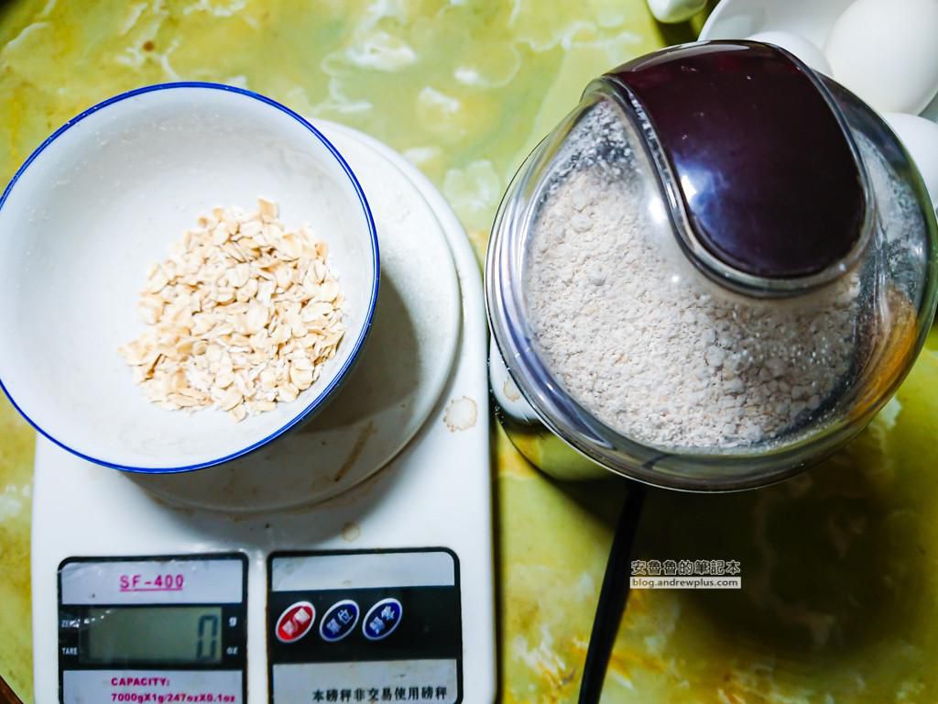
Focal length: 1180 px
Query: Depth estimate for the dark purple blender lid, please.
Result: 29.9 centimeters
Query: What distance separates the green lcd screen from the camera?
Result: 38.9 centimeters
Query: i need the depth for the oat flake pile
Result: 38.5 centimeters
Query: At what distance from the camera does the spot at pixel 389,15 appear?
Result: 45.0 centimeters
Query: What's the z-distance of the spot at pixel 525,545 from the camera?
Result: 42.8 centimeters
